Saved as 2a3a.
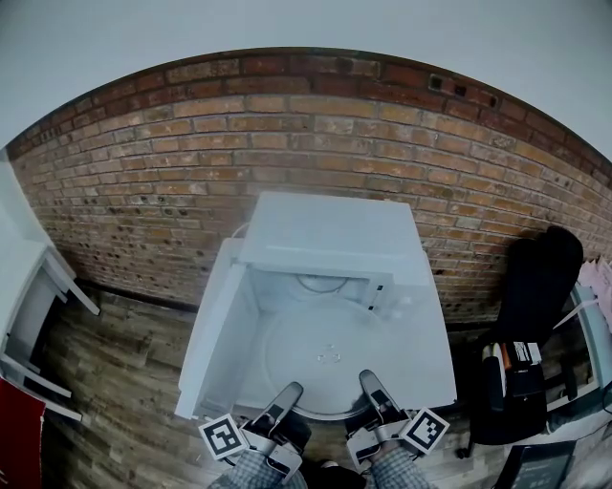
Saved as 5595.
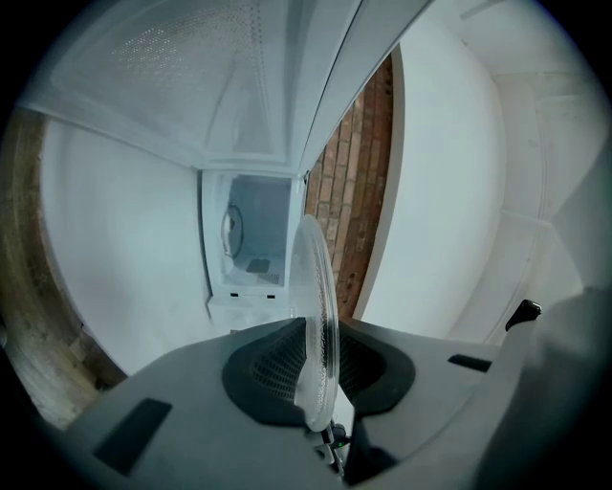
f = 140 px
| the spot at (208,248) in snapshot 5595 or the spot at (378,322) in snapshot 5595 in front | spot at (208,248) in snapshot 5595 |
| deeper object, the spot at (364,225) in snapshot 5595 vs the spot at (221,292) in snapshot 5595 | spot at (364,225) in snapshot 5595 |
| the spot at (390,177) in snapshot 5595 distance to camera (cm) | 60.2 |
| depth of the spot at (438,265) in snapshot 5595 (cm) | 79.1 |
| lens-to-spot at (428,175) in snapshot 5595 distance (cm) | 57.7 |
